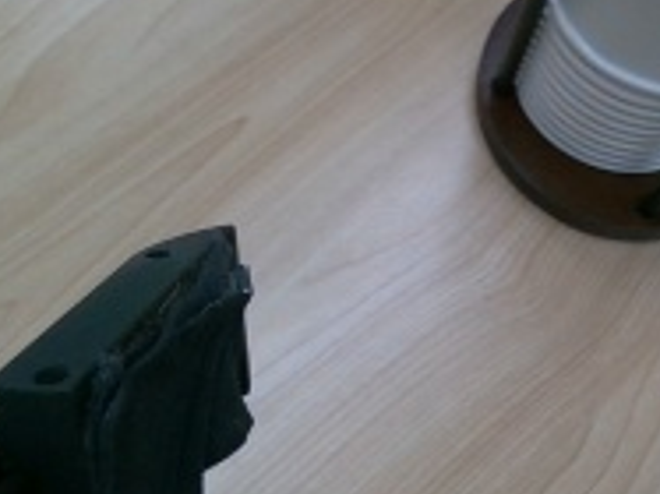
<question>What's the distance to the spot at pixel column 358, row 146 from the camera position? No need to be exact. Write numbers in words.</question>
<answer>twenty-seven centimetres</answer>
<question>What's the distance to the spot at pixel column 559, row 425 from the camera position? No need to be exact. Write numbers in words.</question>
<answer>twenty-three centimetres</answer>
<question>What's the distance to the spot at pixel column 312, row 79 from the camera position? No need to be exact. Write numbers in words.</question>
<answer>twenty-eight centimetres</answer>
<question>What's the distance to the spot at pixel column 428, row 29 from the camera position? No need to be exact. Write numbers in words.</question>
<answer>twenty-eight centimetres</answer>
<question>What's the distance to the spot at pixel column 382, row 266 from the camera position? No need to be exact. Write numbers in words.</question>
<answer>twenty-five centimetres</answer>
